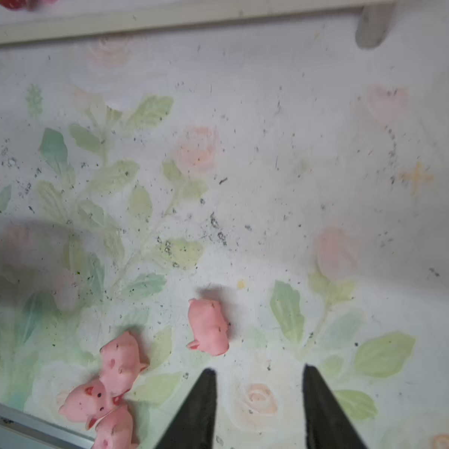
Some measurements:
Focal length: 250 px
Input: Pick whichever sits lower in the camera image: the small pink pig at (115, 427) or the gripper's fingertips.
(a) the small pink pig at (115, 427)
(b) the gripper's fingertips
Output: a
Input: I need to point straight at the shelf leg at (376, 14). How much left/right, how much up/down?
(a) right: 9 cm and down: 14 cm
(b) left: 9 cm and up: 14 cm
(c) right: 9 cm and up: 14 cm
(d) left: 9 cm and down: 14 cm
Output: c
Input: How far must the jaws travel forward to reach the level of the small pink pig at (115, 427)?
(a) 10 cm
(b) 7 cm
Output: b
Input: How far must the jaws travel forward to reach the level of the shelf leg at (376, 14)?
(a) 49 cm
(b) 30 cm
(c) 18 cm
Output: c
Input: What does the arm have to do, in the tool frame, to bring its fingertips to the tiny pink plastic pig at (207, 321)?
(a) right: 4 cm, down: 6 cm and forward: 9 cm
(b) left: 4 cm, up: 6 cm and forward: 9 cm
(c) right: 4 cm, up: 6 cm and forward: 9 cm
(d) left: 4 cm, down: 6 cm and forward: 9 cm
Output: d
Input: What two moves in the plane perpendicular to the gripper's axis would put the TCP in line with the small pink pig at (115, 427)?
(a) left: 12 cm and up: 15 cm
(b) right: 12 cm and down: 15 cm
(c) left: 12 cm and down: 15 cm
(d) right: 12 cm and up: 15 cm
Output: c
